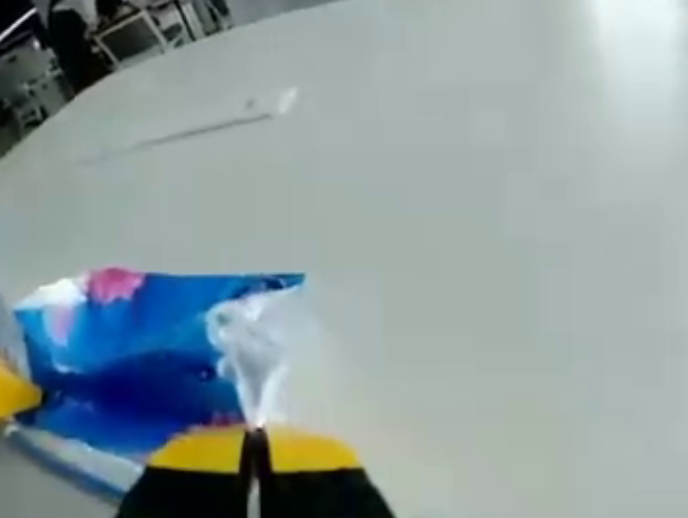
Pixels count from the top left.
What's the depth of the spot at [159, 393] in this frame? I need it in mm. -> about 138 mm
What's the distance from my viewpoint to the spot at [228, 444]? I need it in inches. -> about 3.5 in
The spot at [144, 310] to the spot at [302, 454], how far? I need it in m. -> about 0.118 m
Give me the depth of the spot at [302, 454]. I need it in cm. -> about 8.8 cm
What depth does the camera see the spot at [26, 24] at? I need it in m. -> about 3.544 m
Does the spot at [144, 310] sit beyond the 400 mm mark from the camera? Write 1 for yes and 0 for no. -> 0
